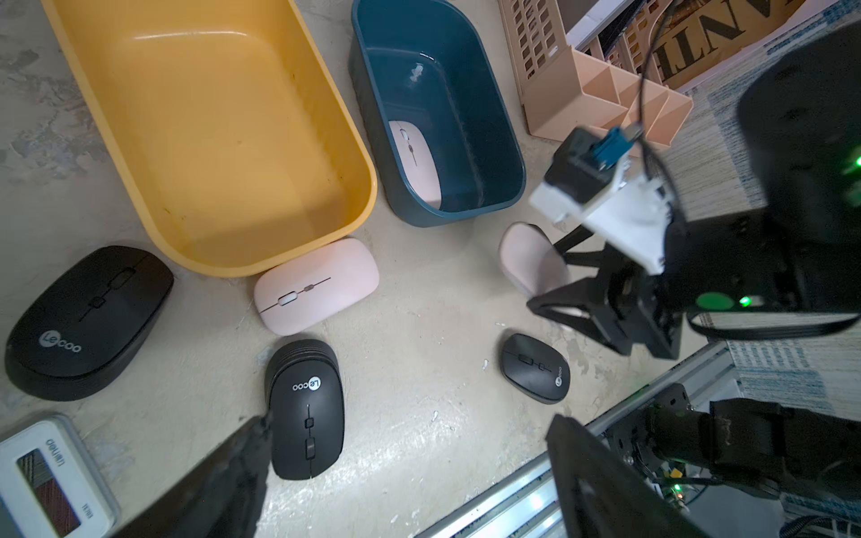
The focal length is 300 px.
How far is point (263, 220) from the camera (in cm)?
27.4
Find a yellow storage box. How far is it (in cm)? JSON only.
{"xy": [234, 144], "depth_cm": 27.7}
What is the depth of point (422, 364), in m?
0.31
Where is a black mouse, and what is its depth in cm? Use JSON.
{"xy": [303, 393], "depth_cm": 23.1}
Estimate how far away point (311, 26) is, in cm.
33.9
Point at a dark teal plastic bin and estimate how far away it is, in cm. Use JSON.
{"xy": [446, 97], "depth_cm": 40.6}
